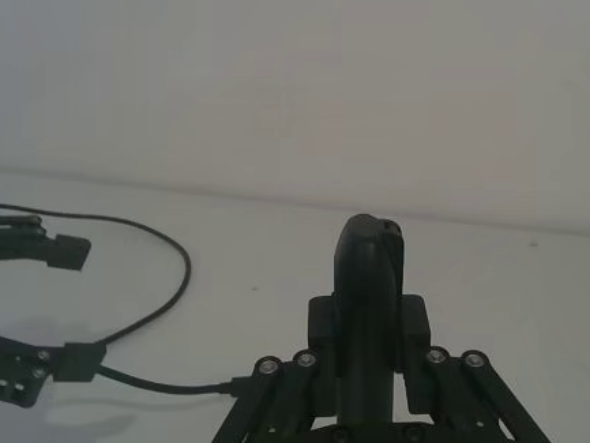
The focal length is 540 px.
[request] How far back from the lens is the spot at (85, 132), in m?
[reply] I'd estimate 0.619 metres.
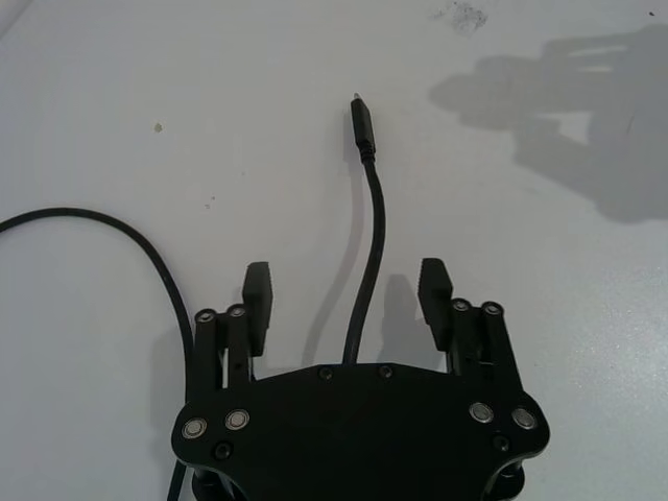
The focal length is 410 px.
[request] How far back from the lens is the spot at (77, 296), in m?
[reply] I'd estimate 0.226 metres.
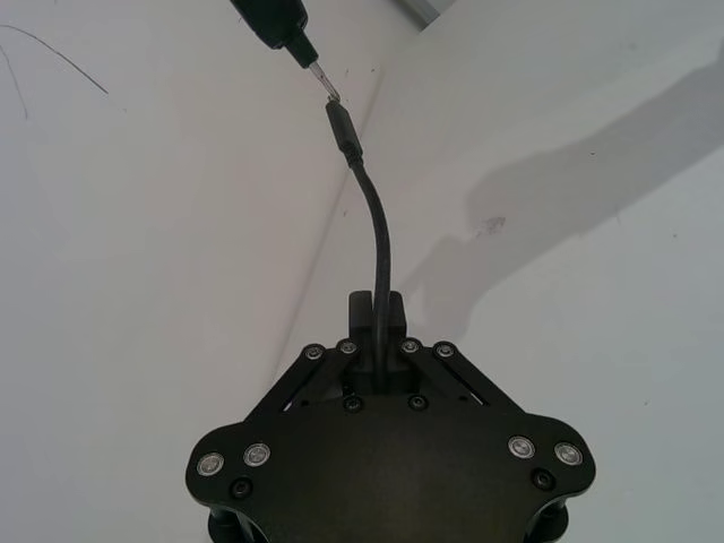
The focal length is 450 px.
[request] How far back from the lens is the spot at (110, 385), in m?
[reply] I'd estimate 0.437 metres.
